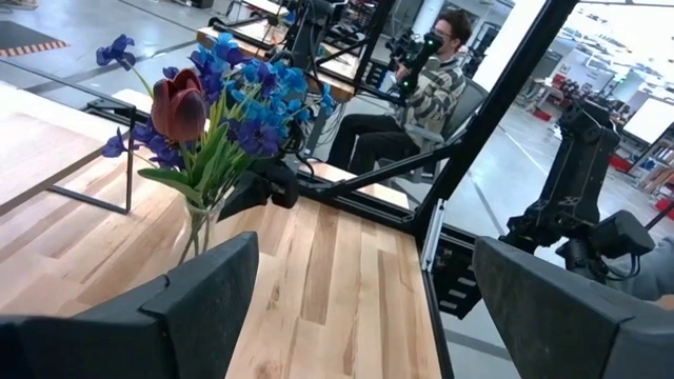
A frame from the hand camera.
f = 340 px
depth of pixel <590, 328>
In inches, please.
2.5 inches or so.
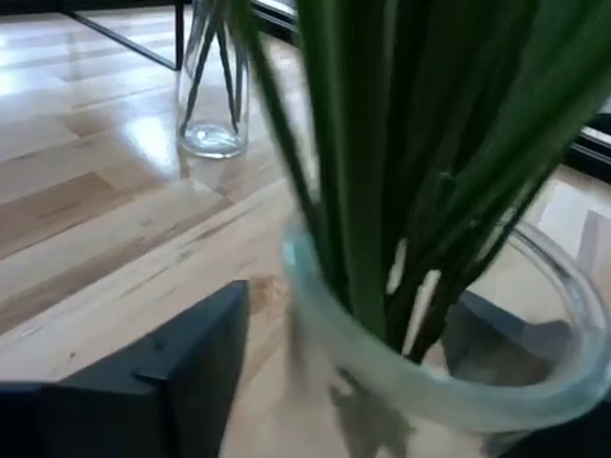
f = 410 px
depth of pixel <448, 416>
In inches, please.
2.5 inches or so.
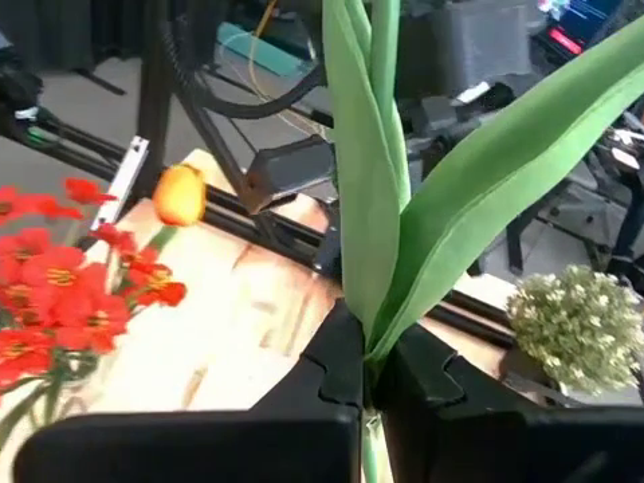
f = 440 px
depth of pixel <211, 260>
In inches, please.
26.4 inches or so.
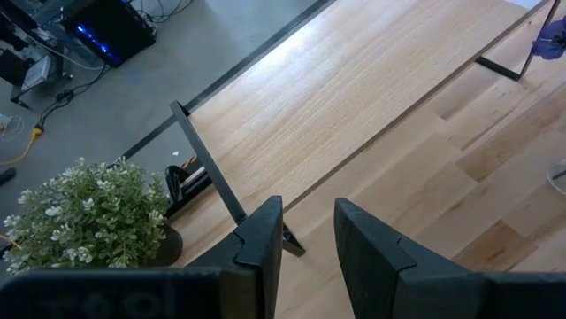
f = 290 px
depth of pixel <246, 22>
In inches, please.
86.9 inches or so.
